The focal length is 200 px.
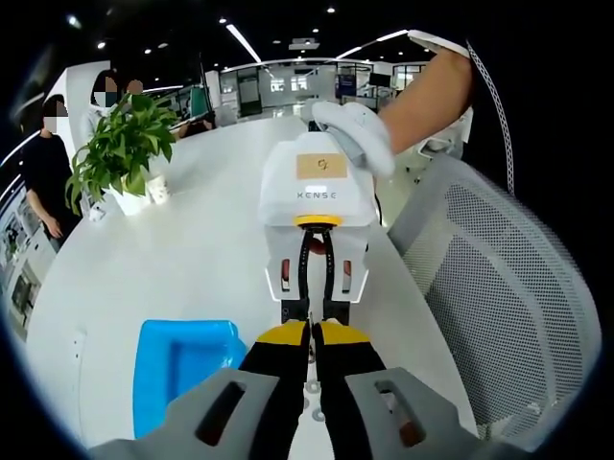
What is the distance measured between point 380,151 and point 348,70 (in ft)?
18.108

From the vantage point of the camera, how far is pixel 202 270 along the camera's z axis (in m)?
0.277

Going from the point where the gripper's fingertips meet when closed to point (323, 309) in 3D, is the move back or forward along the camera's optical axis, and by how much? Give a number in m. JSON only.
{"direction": "forward", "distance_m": 0.041}

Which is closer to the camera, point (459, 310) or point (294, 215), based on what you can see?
point (294, 215)

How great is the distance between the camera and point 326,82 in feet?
13.290

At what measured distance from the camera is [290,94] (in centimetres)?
423.1

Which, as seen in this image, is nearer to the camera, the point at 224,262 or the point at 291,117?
the point at 224,262

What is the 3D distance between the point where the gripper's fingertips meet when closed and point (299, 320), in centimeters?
4.6

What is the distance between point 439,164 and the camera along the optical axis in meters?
0.236

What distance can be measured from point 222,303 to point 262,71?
555.9 centimetres

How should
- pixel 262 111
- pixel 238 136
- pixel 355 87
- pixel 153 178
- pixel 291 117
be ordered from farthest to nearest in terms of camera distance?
1. pixel 262 111
2. pixel 355 87
3. pixel 291 117
4. pixel 238 136
5. pixel 153 178

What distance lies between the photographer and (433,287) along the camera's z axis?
0.245m

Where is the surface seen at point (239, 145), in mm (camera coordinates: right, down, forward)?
(-321, -387, 818)

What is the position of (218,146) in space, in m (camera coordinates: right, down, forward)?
(-0.452, -0.415, 0.858)

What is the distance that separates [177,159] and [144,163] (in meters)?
0.524

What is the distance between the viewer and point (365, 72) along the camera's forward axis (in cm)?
381.5

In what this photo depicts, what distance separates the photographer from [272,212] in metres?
0.108

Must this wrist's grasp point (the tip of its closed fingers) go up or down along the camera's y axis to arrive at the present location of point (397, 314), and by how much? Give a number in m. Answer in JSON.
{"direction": "down", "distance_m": 0.042}

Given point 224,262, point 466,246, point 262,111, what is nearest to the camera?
point 466,246

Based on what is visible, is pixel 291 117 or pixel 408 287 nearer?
pixel 408 287

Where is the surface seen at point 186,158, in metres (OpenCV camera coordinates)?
(-0.580, -0.339, 0.778)

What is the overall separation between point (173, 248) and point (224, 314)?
191 mm

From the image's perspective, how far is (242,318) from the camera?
0.219 m

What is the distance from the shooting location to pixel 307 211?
0.102 metres

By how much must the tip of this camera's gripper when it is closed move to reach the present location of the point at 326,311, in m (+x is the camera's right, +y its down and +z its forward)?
(0.010, 0.008, 0.041)

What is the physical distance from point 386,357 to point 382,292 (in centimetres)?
8.7

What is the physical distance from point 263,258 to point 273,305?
83mm
